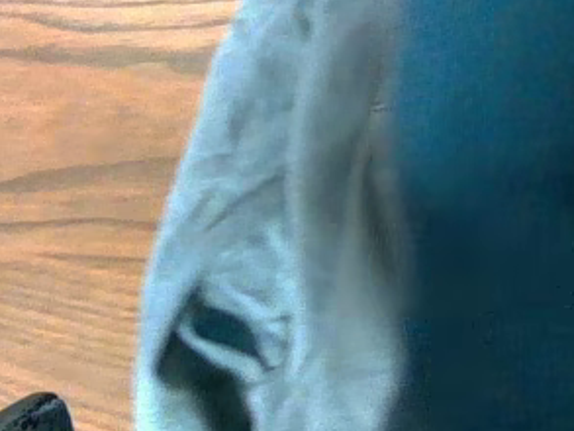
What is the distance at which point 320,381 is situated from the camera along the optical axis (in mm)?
157

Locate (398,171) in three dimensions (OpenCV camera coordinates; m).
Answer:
(0.031, -0.012, 0.171)

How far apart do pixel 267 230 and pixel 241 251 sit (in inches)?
0.40

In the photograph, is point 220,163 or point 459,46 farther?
point 220,163

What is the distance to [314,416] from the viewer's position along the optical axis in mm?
155

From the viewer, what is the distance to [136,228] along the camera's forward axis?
0.831 ft

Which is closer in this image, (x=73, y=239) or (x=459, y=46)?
(x=459, y=46)

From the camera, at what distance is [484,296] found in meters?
0.157

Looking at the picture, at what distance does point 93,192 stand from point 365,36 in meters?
0.135

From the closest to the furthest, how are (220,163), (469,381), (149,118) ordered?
(469,381), (220,163), (149,118)

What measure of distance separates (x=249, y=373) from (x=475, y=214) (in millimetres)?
82

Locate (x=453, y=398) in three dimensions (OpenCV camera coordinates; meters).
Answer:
(0.040, 0.044, 0.149)

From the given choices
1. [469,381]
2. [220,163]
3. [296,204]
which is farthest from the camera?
[220,163]

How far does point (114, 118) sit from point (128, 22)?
4.2 centimetres

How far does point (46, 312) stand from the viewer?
0.268 meters

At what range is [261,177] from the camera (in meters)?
0.200

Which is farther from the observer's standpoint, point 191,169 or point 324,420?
point 191,169

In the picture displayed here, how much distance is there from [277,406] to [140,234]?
4.19 inches

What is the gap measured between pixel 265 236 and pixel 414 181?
5.2cm

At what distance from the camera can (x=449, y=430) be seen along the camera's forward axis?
0.147 metres

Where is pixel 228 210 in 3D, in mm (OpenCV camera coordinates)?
(-17, -2, 201)

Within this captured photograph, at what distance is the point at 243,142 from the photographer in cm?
20.6

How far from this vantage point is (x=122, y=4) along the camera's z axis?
0.916 feet
